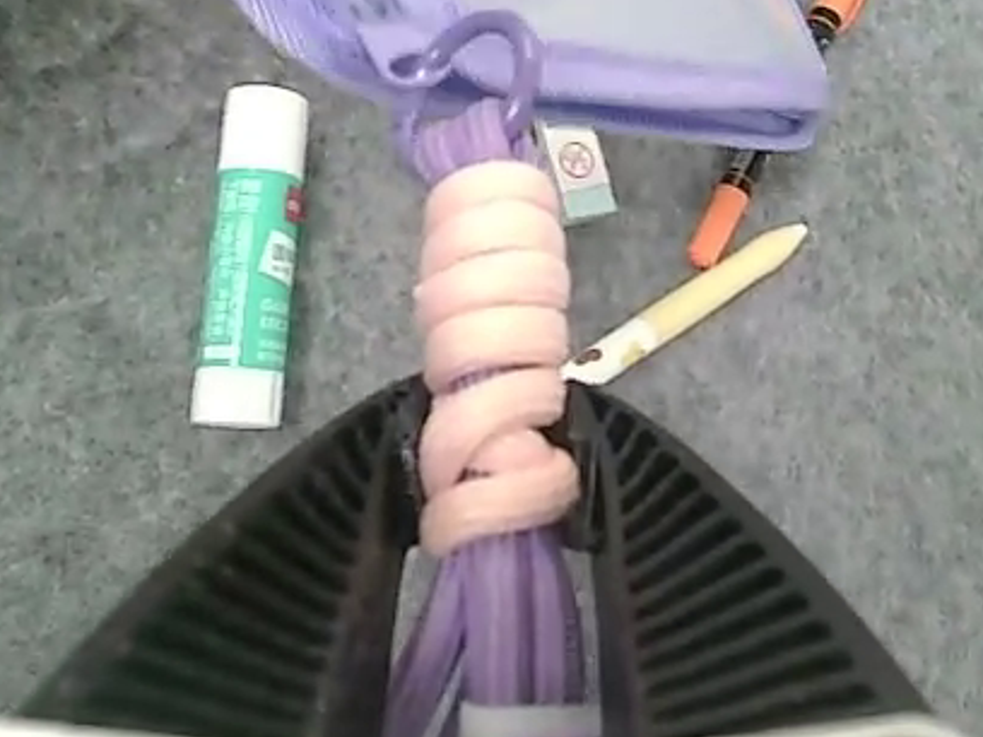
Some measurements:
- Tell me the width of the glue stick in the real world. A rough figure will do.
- 2 cm.
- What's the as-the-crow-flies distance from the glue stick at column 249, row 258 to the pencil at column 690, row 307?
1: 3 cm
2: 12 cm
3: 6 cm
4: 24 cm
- 2
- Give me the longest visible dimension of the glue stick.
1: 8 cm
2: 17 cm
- 1
